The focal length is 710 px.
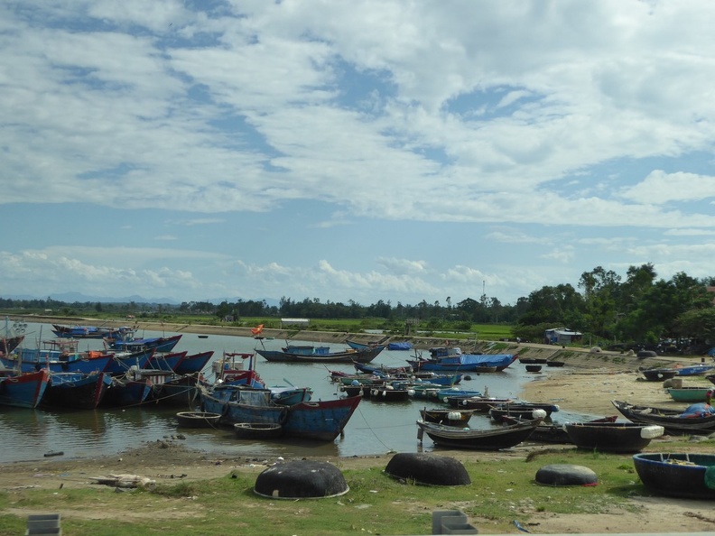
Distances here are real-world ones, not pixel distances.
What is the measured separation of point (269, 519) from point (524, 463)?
880 centimetres

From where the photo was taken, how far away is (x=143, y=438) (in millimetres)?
24812

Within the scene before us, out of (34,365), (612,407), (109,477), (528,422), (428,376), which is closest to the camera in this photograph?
(109,477)

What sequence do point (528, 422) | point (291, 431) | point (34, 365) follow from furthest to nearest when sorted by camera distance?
1. point (34, 365)
2. point (291, 431)
3. point (528, 422)

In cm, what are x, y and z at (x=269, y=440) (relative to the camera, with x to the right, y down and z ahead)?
(-295, 580, 2391)

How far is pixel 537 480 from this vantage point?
13734 millimetres

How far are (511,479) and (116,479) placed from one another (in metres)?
7.94

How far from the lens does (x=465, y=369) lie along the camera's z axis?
57125 mm

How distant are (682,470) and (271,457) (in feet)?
38.4

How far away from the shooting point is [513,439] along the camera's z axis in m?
20.4

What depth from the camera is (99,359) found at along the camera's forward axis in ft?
125

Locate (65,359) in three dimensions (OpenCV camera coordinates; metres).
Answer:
(-17.14, 5.38, 41.81)

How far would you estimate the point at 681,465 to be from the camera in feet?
38.3

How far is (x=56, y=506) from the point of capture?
11914mm

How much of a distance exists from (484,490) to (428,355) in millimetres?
64478

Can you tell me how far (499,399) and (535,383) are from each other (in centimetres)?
1602

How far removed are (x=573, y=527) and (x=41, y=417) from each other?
2542cm

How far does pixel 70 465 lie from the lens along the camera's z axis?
19.0 metres

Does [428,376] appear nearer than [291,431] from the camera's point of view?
No

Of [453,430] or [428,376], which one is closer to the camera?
[453,430]

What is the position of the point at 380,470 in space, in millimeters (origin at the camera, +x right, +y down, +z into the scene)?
(491, 4325, 15203)

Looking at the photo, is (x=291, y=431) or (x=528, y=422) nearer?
(x=528, y=422)

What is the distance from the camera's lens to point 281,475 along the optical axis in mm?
12258
